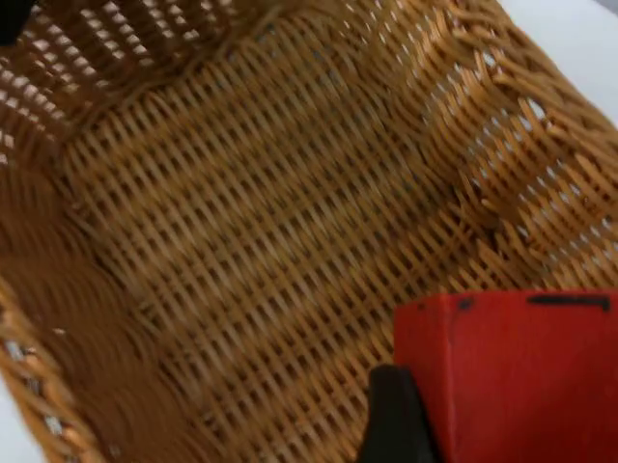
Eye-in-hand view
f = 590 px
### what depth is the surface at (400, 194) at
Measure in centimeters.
The surface at (400, 194) sits about 23.9 centimeters away.

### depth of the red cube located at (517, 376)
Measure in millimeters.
Its depth is about 84 millimeters.

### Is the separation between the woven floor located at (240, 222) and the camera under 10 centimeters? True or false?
false

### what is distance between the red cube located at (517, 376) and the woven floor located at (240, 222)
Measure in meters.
Around 0.165 meters, point to point.

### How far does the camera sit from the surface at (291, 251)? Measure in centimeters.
About 23.2 centimeters from the camera.

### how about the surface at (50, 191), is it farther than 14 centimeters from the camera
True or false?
true

